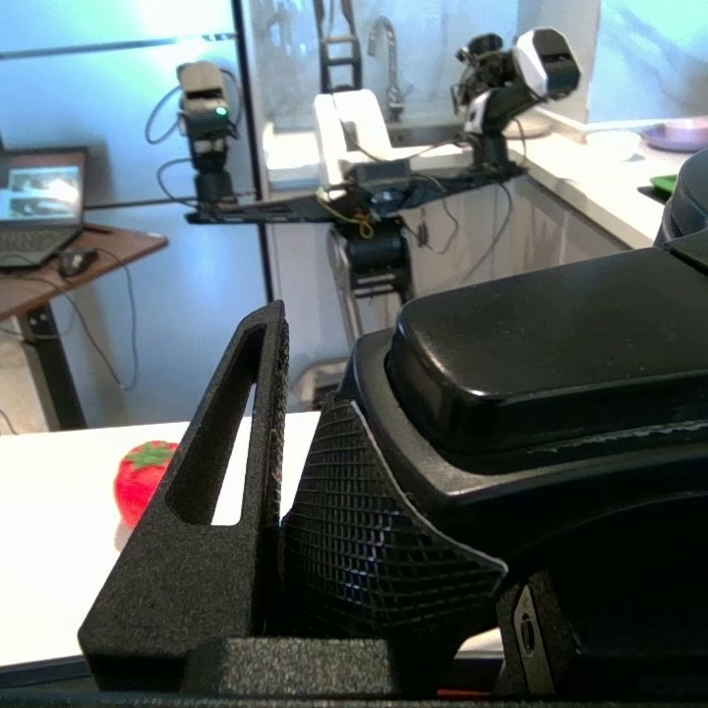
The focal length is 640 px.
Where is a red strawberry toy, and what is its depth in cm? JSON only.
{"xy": [144, 465], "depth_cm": 50.7}
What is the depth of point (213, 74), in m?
1.11
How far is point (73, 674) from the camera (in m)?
0.41
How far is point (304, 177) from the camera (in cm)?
159.5
